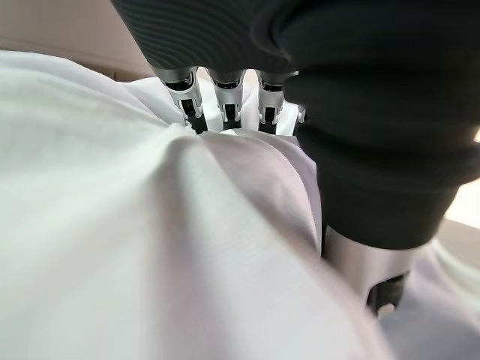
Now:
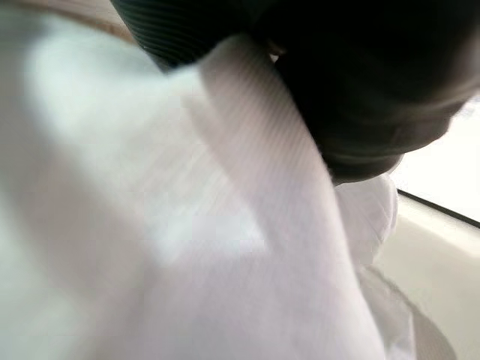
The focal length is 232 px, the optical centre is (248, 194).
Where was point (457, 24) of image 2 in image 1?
on the gripper
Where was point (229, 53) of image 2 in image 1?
moved
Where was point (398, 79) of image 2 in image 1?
moved
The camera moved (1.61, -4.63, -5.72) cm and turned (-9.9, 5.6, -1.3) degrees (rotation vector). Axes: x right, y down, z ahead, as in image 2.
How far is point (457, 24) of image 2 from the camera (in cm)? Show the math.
In image 1: it moves with the camera, so can't triangulate
Estimated depth ≈ 4.7 cm
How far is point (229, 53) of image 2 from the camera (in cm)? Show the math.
In image 1: it moved, so can't triangulate
Estimated depth ≈ 4.2 cm
